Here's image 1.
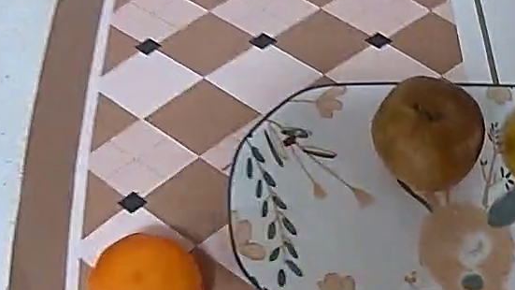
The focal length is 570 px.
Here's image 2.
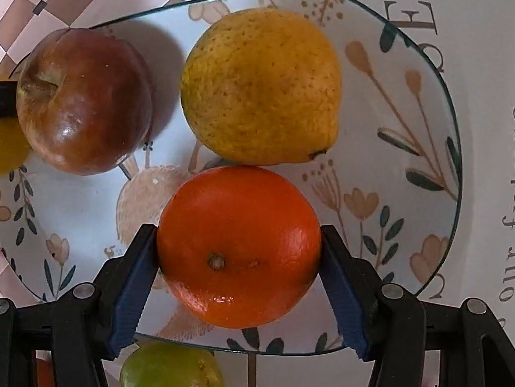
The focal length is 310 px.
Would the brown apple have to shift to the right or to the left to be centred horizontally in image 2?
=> right
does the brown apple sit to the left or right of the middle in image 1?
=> right
